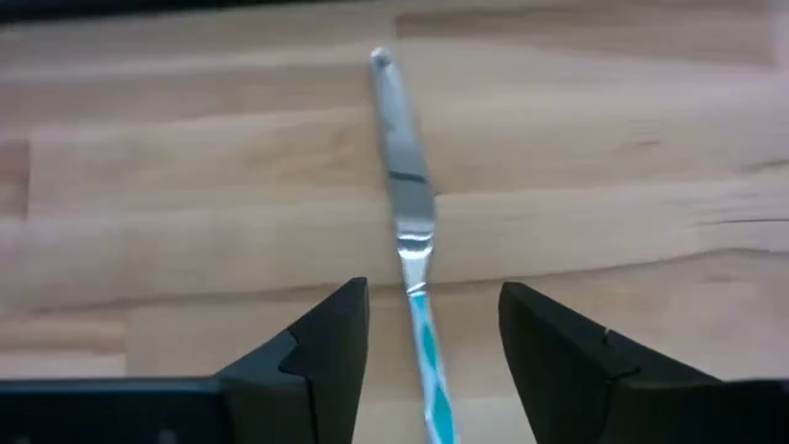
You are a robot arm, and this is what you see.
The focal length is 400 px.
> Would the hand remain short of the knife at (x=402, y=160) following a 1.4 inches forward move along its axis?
Yes.
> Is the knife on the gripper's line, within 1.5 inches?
Yes.
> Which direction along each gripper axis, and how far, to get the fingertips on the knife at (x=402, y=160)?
0.3 inches left, 0.9 inches up, 3.1 inches forward.
